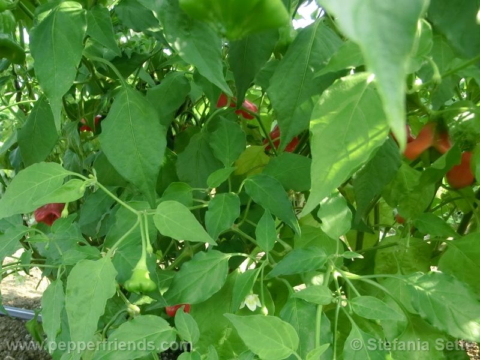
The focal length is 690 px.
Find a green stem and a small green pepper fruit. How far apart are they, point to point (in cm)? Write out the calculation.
Green stem: pixel (123, 238), depth ≈ 51.3 cm
Small green pepper fruit: pixel (140, 282), depth ≈ 51.5 cm
Gap in the image plane ≈ 3.5 cm
Depth gap = 51.5 − 51.3 = 0.2 cm
Total distance = √(gap in the image plane² + depth gap²) = √(3.5² + 0.2²) = 3.5 cm
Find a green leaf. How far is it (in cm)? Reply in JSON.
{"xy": [344, 133], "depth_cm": 42.4}
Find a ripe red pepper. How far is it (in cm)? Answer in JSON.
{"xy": [233, 104], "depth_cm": 74.4}
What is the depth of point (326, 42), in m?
0.510
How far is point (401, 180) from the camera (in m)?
0.623
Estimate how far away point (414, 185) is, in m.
0.623
